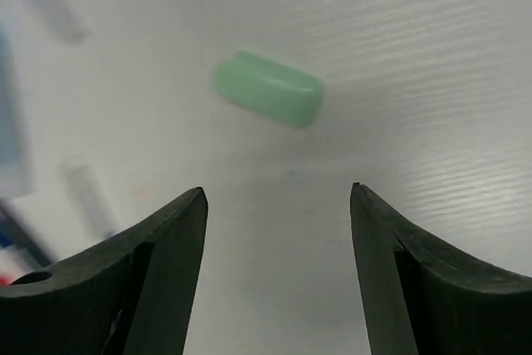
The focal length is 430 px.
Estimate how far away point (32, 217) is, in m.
0.237
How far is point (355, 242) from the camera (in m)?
0.137
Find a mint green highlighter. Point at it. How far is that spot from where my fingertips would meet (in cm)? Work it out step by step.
Where the fingertips would meet: at (277, 195), depth ~ 14.9 cm
Mint green highlighter: at (275, 91), depth ~ 19.9 cm
Ahead = object depth - fingertip depth = 19.9 - 14.9 = 5.0 cm
Right of the fingertips ~ -0.3 cm
Down from the fingertips ~ -4.2 cm
Distance = sqrt(ahead**2 + right**2 + down**2) = sqrt(5.0**2 + (-0.3)**2 + (-4.2)**2) = 6.5 cm
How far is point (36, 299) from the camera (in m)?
0.053
